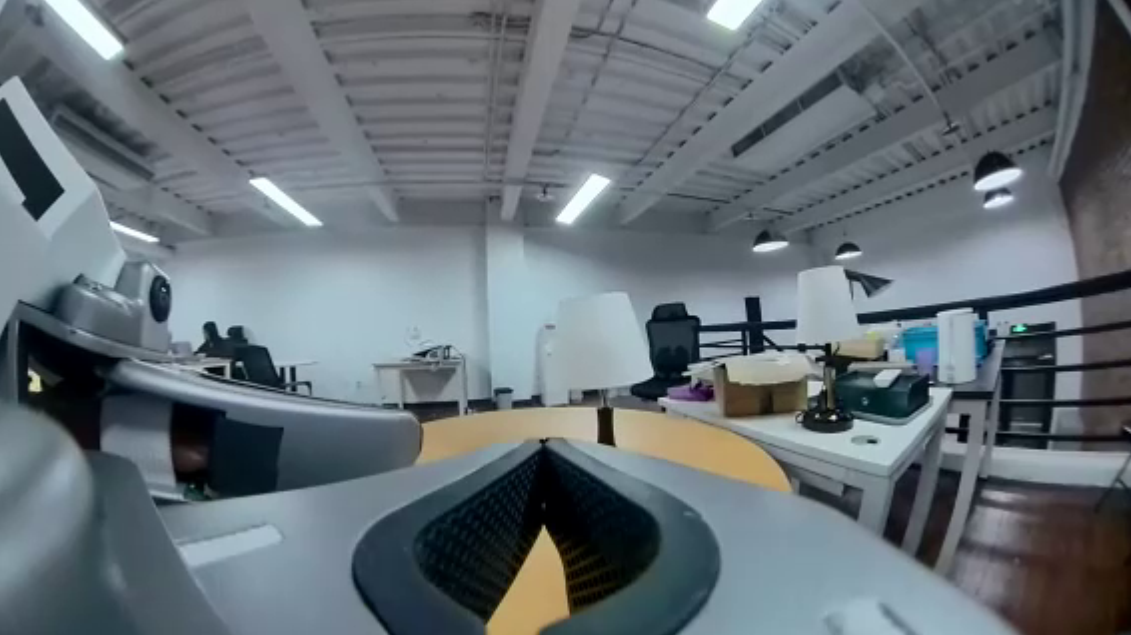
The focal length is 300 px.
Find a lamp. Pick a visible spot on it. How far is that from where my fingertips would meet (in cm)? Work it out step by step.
Where the fingertips would meet: at (524, 430), depth ≈ 10.7 cm
Lamp: at (600, 348), depth ≈ 52.4 cm
Forward = object depth − fingertip depth = 52.4 − 10.7 = 41.7 cm
Right of the fingertips ≈ 10.9 cm
Down from the fingertips ≈ 5.2 cm
Total distance = √(forward² + right² + down²) = √(41.7² + 10.9² + 5.2²) = 43.4 cm
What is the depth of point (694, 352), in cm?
252.0
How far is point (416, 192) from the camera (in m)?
3.93
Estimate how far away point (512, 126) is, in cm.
246.4
